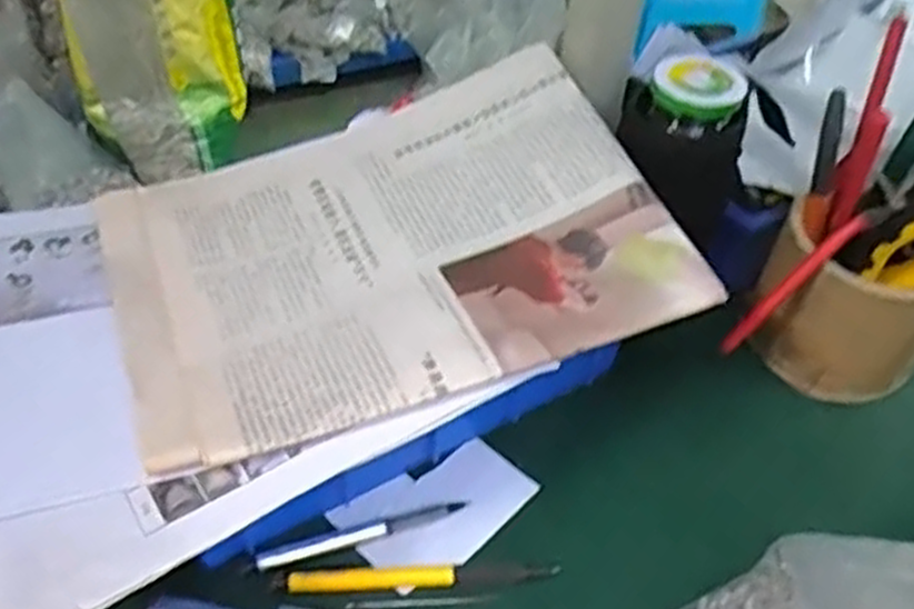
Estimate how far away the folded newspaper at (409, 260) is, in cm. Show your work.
Edge pixels: (120, 353), (638, 171)
Actual size parallel to the image plane: about 28.7 cm
Size in the image = sqrt((638 - 120)^2 + (353 - 171)^2) = 549 px
Focal length: about 860 px
Depth = focal length * actual size / size in the image = 860 * 28.7 / 549 = 45.0 cm
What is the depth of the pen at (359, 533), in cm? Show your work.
Edge pixels: (254, 564), (466, 504)
Actual size parallel to the image plane: about 11.3 cm
Size in the image = sqrt((466 - 254)^2 + (564 - 504)^2) = 220 px
Depth = focal length * actual size / size in the image = 860 * 11.3 / 220 = 44.2 cm
